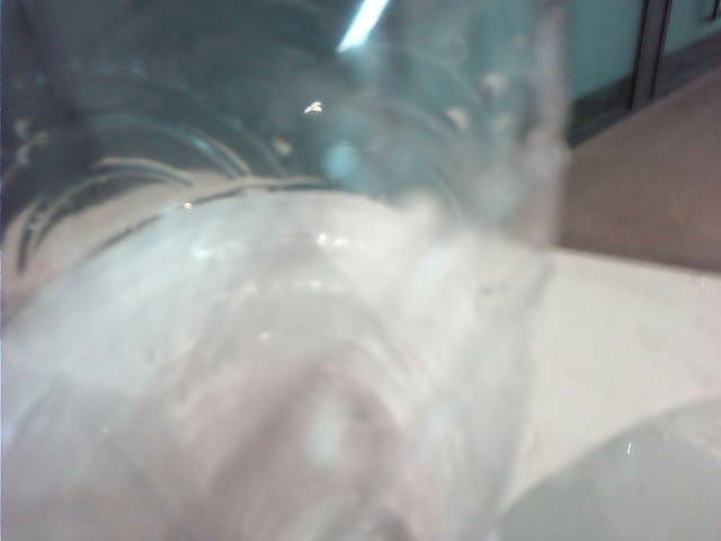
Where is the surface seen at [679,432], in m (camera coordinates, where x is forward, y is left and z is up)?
(0.206, -0.125, -0.065)

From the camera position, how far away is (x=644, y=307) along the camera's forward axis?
27.5 cm

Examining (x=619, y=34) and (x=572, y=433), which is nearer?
(x=572, y=433)

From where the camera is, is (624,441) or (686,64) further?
(686,64)

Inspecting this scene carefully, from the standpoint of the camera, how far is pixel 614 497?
0.608ft

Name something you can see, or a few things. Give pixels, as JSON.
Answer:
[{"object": "bottle", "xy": [281, 338]}]

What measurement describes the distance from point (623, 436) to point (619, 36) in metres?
2.954

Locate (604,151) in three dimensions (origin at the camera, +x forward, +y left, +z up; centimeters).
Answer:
(251.3, -115.9, 57.3)

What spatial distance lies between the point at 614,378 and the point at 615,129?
2.919 meters

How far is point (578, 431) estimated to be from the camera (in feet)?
0.696

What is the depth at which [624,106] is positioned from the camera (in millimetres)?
2902

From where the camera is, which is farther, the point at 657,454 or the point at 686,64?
the point at 686,64

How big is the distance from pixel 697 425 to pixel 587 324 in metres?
0.072

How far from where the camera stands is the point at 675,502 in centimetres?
18.1

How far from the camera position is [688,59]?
3.258m

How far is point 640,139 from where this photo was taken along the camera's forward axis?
2.583m

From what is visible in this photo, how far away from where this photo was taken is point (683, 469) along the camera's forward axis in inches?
7.54

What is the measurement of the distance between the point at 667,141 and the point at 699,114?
483 millimetres
